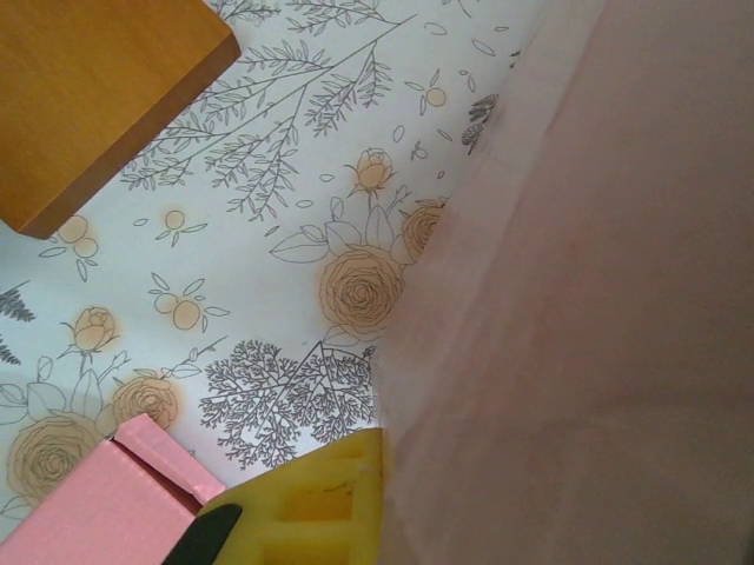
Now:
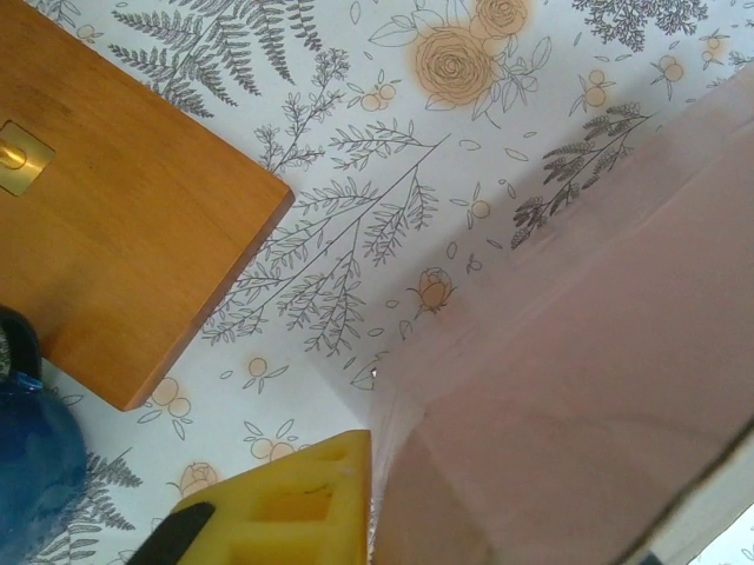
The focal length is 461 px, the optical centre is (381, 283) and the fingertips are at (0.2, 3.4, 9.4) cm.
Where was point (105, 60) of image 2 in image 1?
out of view
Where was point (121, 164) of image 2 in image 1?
out of view
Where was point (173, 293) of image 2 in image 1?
[89, 119]
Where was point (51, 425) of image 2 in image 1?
out of view
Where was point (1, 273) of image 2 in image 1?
out of view
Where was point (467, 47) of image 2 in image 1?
out of view
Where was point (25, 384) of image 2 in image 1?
out of view
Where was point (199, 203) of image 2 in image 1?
[132, 29]
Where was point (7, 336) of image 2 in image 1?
out of view
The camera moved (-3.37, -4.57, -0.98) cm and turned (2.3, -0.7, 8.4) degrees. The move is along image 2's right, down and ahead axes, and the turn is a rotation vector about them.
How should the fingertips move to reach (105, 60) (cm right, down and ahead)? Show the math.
Same point in image 1: out of view, so can't triangulate
Depth by eye ≈ 20.7 cm
Right of the camera ≈ -12.6 cm
Down from the camera ≈ -10.2 cm
From the fingertips = (right, down, depth) - fingertips = (-12.6, -10.2, 20.7) - (0.2, 3.4, 9.4) = (-12.8, -13.6, 11.3) cm
Between the fingers? no
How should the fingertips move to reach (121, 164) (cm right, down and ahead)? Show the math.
Same point in image 1: out of view, so can't triangulate
Depth by eye ≈ 20.1 cm
Right of the camera = (x - centre x) · depth / focal length = (121 - 381) · 20.1 / 461 = -11.3 cm
Down from the camera = (y - centre y) · depth / focal length = (164 - 283) · 20.1 / 461 = -5.2 cm
From the fingertips = (right, down, depth) - fingertips = (-11.3, -5.2, 20.1) - (0.2, 3.4, 9.4) = (-11.5, -8.6, 10.7) cm
Between the fingers? no
